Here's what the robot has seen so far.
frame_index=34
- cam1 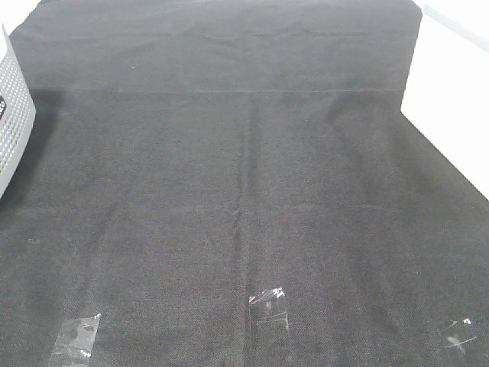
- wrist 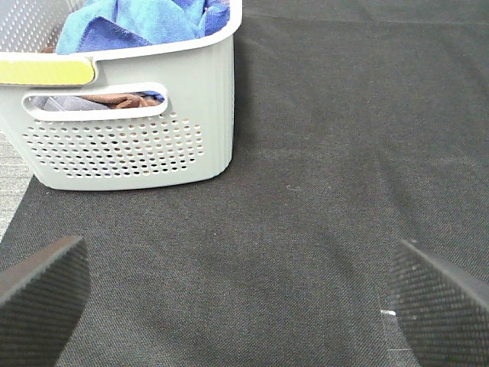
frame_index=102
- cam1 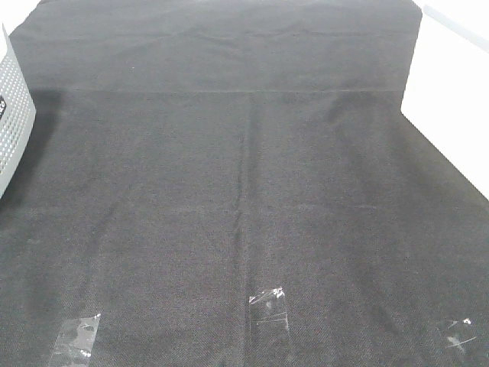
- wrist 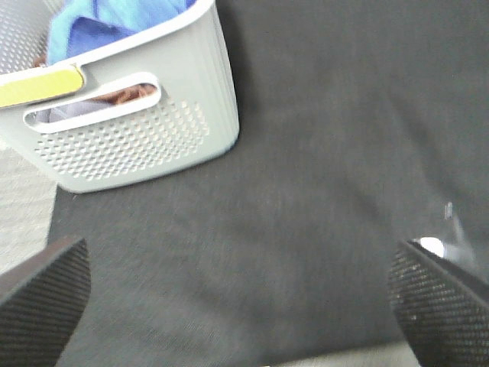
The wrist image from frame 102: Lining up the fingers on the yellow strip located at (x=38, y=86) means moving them 15.7 cm left and 2.6 cm up.
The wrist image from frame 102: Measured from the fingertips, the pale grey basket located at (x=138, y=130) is 28.6 cm away.
